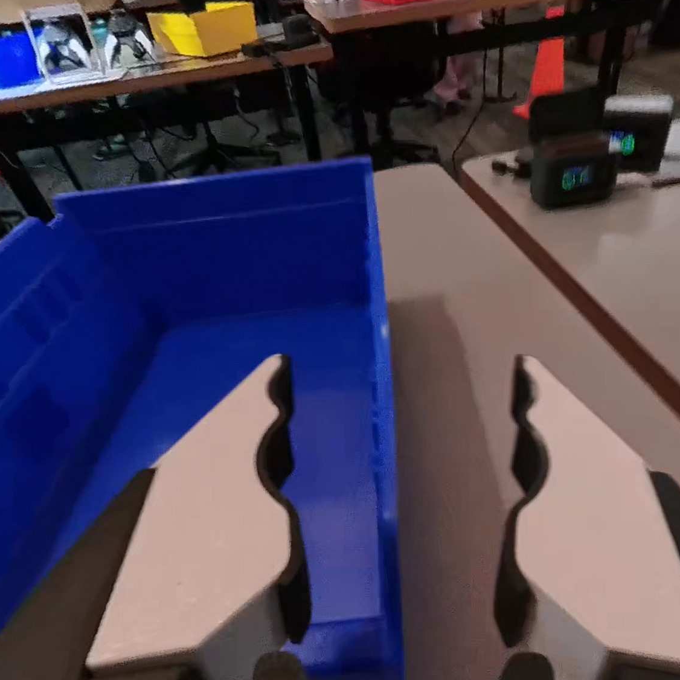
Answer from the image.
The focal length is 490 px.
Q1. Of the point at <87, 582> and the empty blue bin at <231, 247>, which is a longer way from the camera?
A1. the empty blue bin at <231, 247>

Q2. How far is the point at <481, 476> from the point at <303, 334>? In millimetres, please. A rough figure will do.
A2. about 178 mm

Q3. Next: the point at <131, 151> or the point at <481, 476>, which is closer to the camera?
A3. the point at <481, 476>

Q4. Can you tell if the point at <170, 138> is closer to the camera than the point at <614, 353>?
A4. no

